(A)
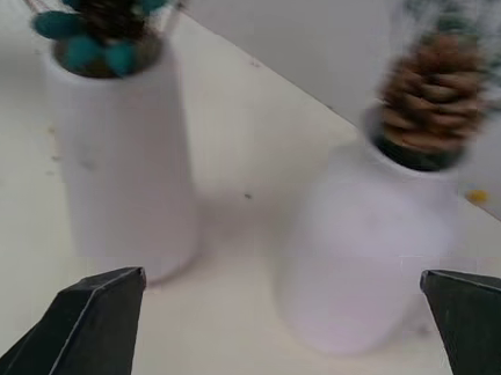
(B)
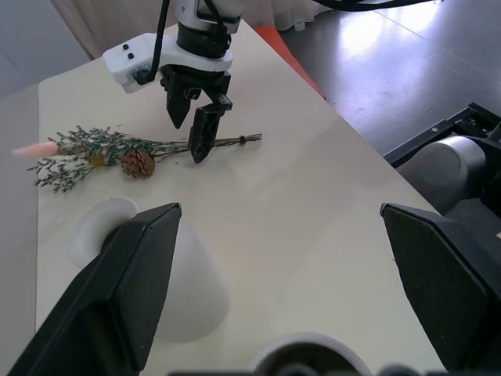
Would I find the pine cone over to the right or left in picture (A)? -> right
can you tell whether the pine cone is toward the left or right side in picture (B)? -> left
